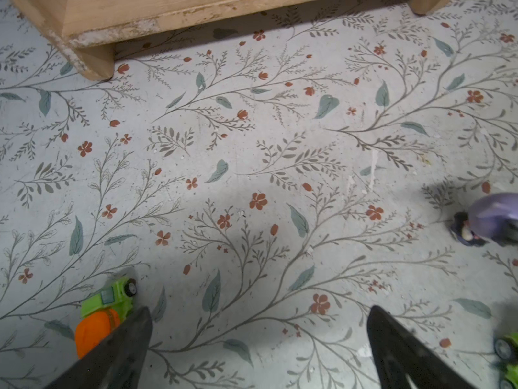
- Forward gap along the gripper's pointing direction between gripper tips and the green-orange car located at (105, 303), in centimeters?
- Close to 5 centimeters.
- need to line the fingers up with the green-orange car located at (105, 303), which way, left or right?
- My answer: left.
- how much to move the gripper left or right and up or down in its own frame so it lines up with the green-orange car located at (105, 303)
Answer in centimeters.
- You'd move 11 centimeters to the left and 5 centimeters down.
